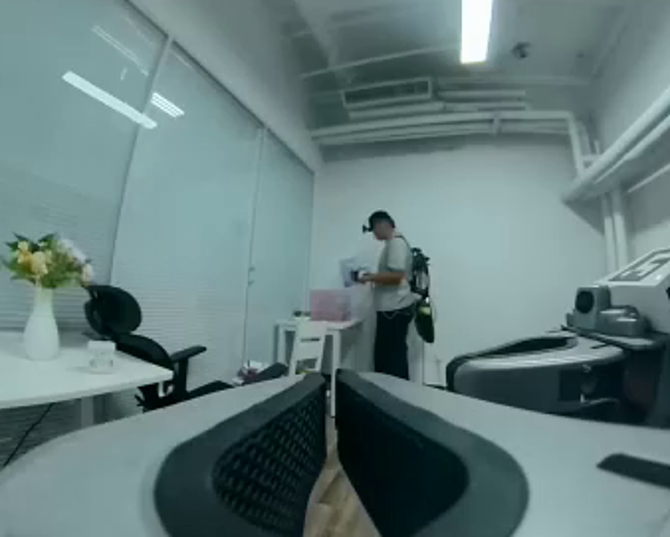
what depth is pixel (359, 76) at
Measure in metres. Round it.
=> Approximately 2.84 m
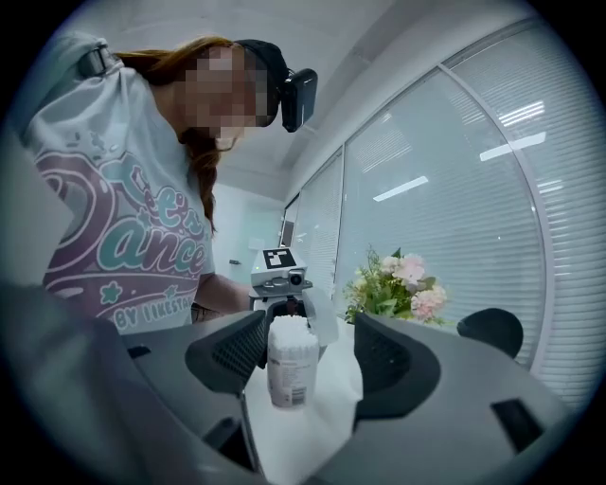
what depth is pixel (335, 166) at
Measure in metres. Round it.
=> Approximately 1.37 m
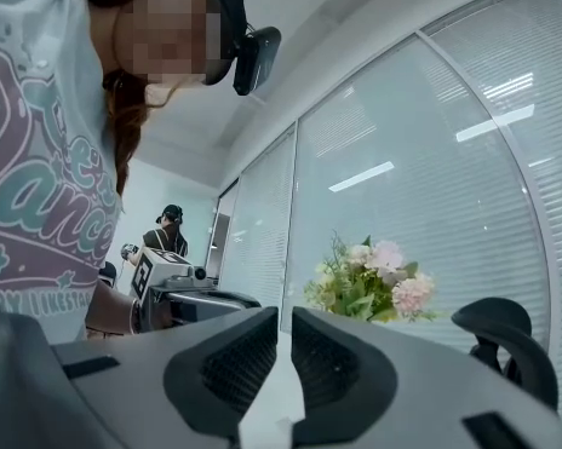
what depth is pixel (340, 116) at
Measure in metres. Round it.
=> Approximately 1.00 m
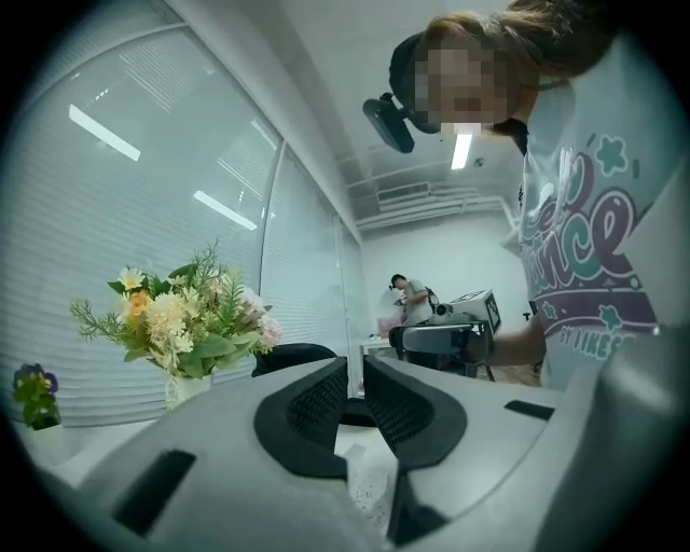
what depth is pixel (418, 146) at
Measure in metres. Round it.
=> Approximately 1.97 m
